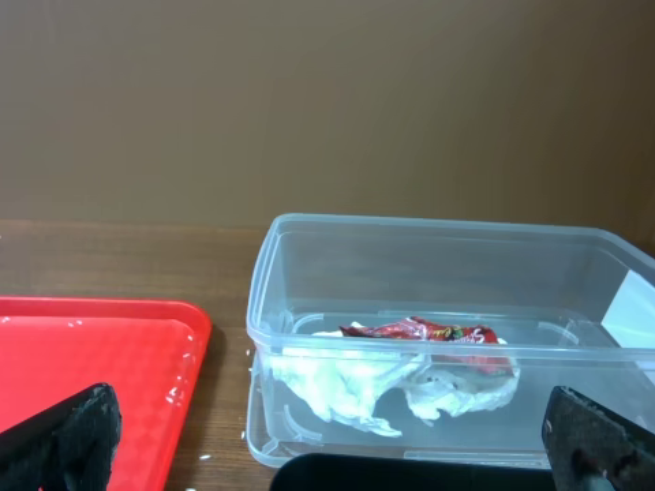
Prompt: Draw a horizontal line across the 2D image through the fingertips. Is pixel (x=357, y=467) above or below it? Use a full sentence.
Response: Pixel (x=357, y=467) appears below the fingertips in the 2D image.

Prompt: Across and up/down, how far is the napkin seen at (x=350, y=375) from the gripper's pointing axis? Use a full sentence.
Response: It's 1.1 cm right and 12.1 cm down in the gripper's frame.

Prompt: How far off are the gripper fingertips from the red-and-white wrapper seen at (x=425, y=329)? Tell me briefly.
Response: I estimate 27.5 cm.

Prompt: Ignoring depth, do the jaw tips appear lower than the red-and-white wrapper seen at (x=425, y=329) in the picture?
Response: Yes.

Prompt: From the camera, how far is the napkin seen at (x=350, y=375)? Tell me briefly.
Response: Close to 28.0 cm.

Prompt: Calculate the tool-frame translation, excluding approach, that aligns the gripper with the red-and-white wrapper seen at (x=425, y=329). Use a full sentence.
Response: It's 7.4 cm right and 13.9 cm down in the gripper's frame.

